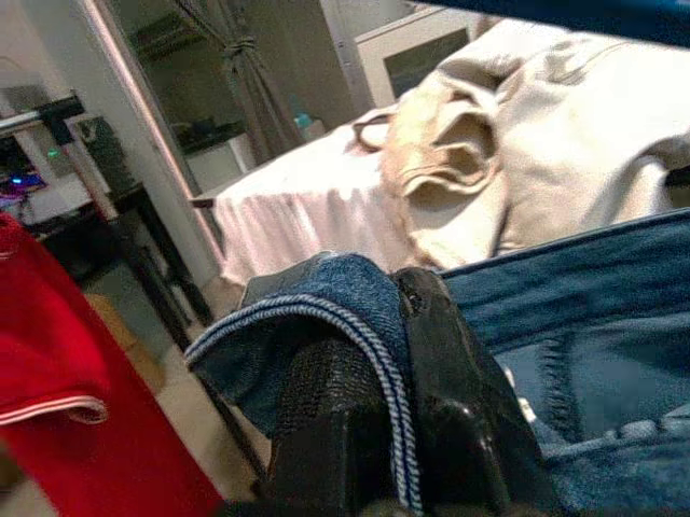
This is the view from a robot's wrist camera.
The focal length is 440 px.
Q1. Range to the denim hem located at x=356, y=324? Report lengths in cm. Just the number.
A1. 6.5

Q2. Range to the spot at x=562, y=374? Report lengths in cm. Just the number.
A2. 15.0

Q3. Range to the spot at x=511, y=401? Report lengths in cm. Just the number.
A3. 6.3

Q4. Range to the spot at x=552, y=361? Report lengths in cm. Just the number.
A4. 15.5

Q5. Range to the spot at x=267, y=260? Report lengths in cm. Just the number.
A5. 62.4

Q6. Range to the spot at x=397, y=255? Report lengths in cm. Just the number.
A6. 44.5

